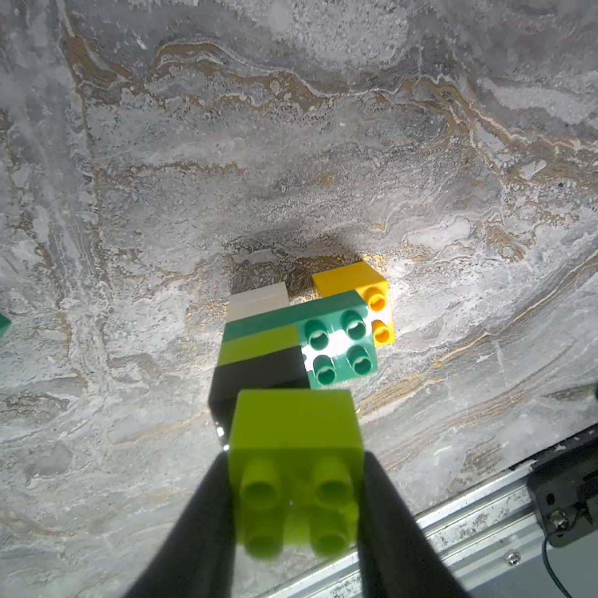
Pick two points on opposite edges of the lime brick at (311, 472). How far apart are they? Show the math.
Physical size ≈ 3.1 cm
Opposite edges: (229, 474), (361, 472)
Apparent size = √((361 - 229)² + (474 - 472)²) = 132 px
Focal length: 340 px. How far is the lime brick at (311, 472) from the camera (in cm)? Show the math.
Distance = focal length × physical size / apparent size = 340 × 3.1 / 132 = 8.0 cm
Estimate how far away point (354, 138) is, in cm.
17.5
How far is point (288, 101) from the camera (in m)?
0.167
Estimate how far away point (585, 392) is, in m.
0.243
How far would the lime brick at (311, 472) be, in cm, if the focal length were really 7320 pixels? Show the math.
Distance = focal length × physical size / apparent size = 7320 × 3.1 / 132 = 171.9 cm
